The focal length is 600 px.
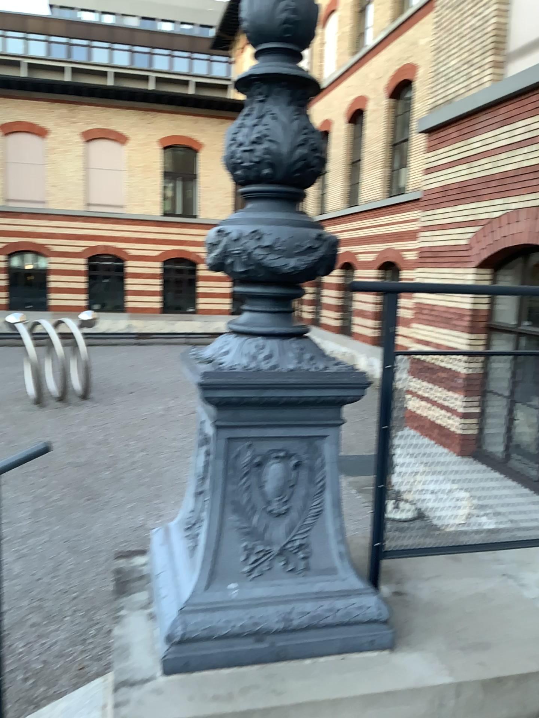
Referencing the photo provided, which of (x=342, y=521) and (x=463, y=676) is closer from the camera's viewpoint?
(x=463, y=676)

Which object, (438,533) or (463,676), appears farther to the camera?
(438,533)

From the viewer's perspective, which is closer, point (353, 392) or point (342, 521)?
point (353, 392)

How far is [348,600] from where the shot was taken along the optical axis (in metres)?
1.63

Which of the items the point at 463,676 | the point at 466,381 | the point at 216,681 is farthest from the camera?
the point at 466,381

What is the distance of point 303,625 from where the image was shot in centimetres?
158

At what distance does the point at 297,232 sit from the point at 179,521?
877 millimetres

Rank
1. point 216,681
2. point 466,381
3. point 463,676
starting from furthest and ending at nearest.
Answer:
point 466,381, point 463,676, point 216,681

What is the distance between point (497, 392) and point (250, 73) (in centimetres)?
125

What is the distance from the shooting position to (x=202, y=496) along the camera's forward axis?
1.64 meters

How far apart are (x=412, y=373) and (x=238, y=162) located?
838mm

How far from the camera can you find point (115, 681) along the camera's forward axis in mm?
1518

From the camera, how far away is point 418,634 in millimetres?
1722

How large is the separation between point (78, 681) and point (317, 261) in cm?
161

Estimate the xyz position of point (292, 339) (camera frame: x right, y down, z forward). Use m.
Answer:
(0.07, -0.03, 1.69)

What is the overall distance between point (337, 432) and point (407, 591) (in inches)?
25.6

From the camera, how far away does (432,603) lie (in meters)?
1.88

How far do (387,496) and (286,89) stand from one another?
4.14 ft

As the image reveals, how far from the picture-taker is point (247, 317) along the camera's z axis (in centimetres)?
170

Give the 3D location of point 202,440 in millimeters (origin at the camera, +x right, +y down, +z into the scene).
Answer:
(-184, 249, 1658)

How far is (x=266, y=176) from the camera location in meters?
1.58

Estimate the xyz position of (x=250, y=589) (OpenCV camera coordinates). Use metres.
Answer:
(-0.05, 0.64, 1.59)

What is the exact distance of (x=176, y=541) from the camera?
1.68m
